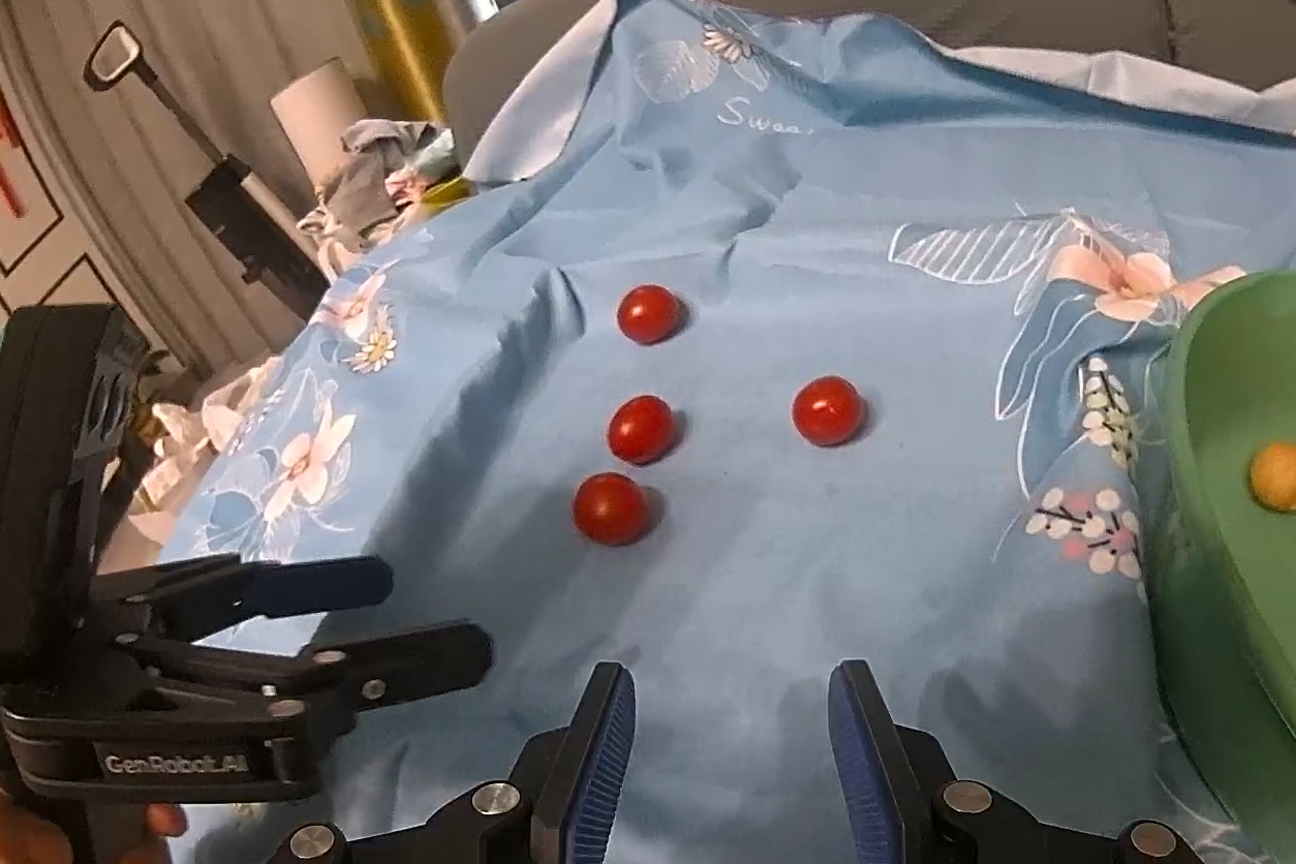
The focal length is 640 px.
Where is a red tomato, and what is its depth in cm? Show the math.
Position in the image: (645, 424)
Edge pixels: (642, 396), (642, 464)
Size in the image = 464 - 396 = 68 px
True size ≈ 2.8 cm
Distance from the camera = focal length · true size / size in the image = 640 · 2.8 / 68 = 26.4 cm
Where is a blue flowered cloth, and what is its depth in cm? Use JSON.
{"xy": [978, 242], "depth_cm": 26.8}
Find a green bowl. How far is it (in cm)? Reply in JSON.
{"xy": [1265, 638], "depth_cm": 8.4}
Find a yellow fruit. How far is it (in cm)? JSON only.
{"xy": [1283, 474], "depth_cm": 16.3}
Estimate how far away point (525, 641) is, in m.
0.224
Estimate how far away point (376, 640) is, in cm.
13.5
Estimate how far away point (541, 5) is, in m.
0.514
